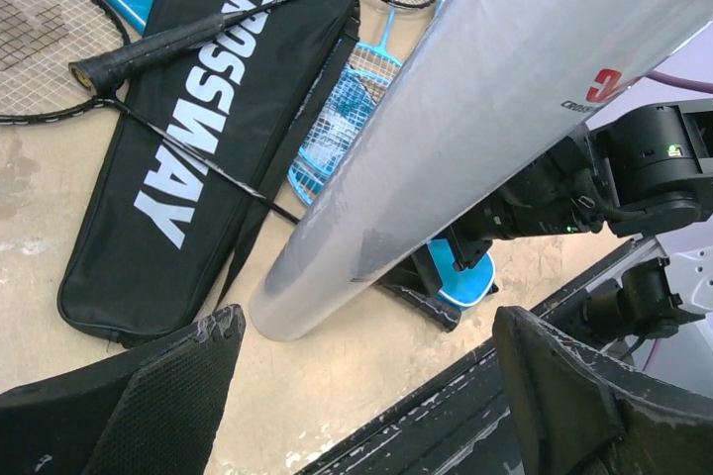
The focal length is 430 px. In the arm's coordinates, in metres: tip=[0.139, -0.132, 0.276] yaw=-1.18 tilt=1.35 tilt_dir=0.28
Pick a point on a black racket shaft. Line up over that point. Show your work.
Black racket shaft: at (101, 71)
Where the gripper would land: (240, 404)
Error right in the picture ≈ -0.174 m
Error up in the picture ≈ 0.262 m
Picture right, in the arm's axes = (cos(yaw), sin(yaw)) = (cos(-1.18), sin(-1.18)) = (0.381, -0.925)
Picture up, in the arm's axes = (-sin(yaw), cos(yaw)) = (0.925, 0.381)
Move = error right × picture right + error up × picture up = -0.174 × (0.381, -0.925) + 0.262 × (0.925, 0.381) = (0.176, 0.261) m
New position = tip + move = (0.139, -0.132) + (0.176, 0.261) = (0.315, 0.129) m
Distance to move = √(0.176² + 0.261²) = 0.315 m
Lined up before moving (within 0.02 m)? 0.315 ≥ 0.02, so no
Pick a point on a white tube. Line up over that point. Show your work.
White tube: at (494, 89)
Where the gripper would land: (240, 404)
Error right in the picture ≈ 0.011 m
Error up in the picture ≈ 0.057 m
Picture right, in the arm's axes = (cos(yaw), sin(yaw)) = (cos(-1.18), sin(-1.18)) = (0.381, -0.925)
Picture up, in the arm's axes = (-sin(yaw), cos(yaw)) = (0.925, 0.381)
Move = error right × picture right + error up × picture up = 0.011 × (0.381, -0.925) + 0.057 × (0.925, 0.381) = (0.057, 0.012) m
New position = tip + move = (0.139, -0.132) + (0.057, 0.012) = (0.196, -0.120) m
Distance to move = √(0.057² + 0.012²) = 0.058 m
Lined up before moving (within 0.02 m)? 0.058 ≥ 0.02, so no
